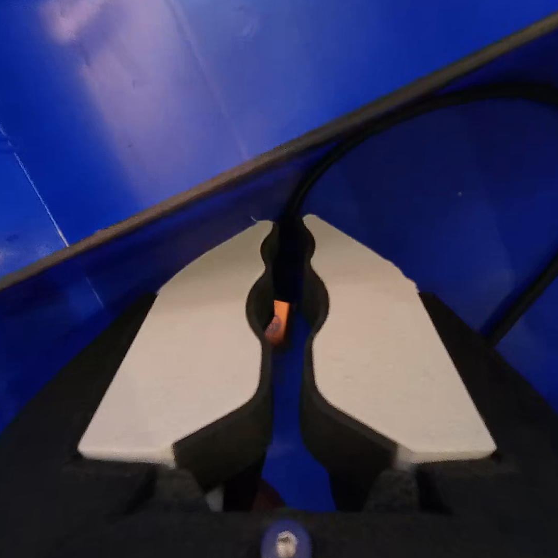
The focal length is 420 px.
How far away does point <169, 124> sit from the point where this was shot? (in millimeters) Use a full sentence.
Looking through the camera, point <169, 124> is about 140 mm away.
What distance separates point <350, 283> from the camera? (in millimeters) Use a full sentence.
From the lens, point <350, 283> is about 96 mm away.
Estimate the true distance between point <262, 17> and point <127, 510>. (in millimeters) Use a full sentence.
The distance of point <262, 17> from point <127, 510> is about 132 mm.
Between point <262, 17> and point <338, 393>, which is further from where the shot was taken? Use a full sentence.
Out of point <338, 393> and point <262, 17>, the one further from the camera is point <262, 17>.
What's the depth to point <2, 518>? (in millimeters) Use a full sentence.
The z-distance from the camera to point <2, 518> is 58 mm.
